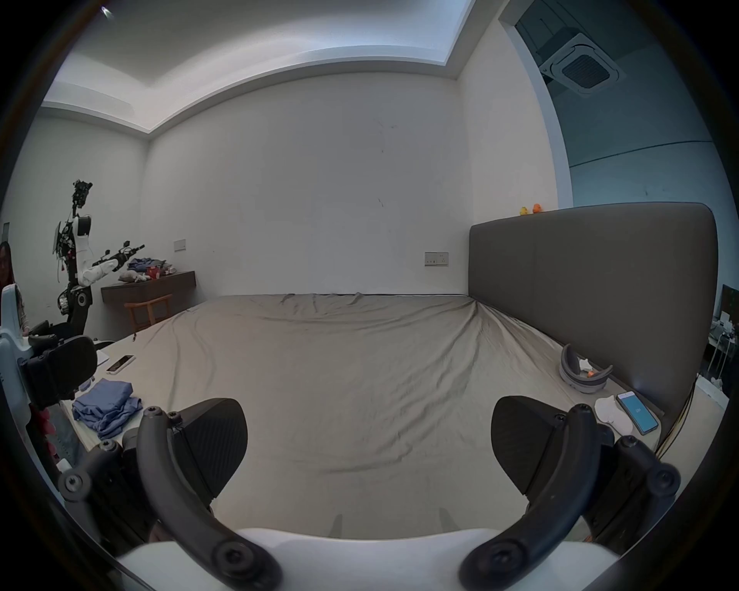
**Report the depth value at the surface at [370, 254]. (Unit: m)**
It's about 1.486 metres away.

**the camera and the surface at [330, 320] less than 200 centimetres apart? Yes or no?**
Yes.

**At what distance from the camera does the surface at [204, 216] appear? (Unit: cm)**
It's 141.0 centimetres away.

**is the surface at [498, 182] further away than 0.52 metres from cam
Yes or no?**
Yes.

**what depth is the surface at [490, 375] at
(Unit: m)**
About 0.508 metres.

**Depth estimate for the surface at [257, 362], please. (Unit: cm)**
About 60.3 centimetres.

